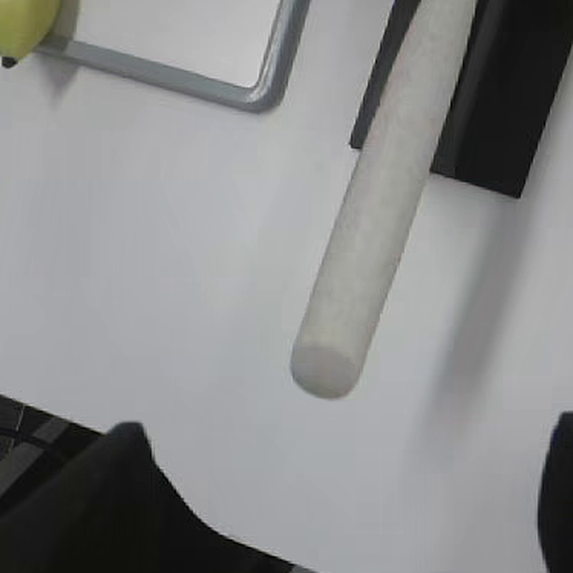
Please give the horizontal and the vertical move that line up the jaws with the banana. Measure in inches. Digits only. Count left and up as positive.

[+5.3, +2.4]

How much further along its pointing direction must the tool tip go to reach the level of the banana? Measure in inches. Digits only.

9.6

